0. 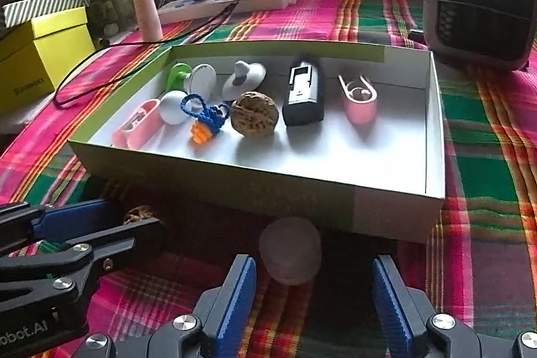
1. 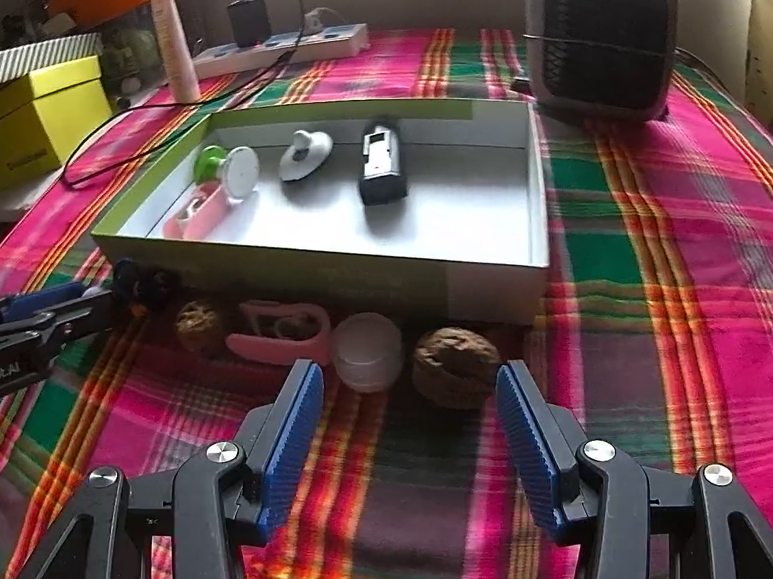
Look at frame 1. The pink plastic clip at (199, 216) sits 22.6 cm from the camera.
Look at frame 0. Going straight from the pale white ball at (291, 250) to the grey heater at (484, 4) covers 26.7 cm.
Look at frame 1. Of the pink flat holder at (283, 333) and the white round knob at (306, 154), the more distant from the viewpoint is the white round knob.
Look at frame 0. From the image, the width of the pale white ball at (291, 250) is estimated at 2.7 cm.
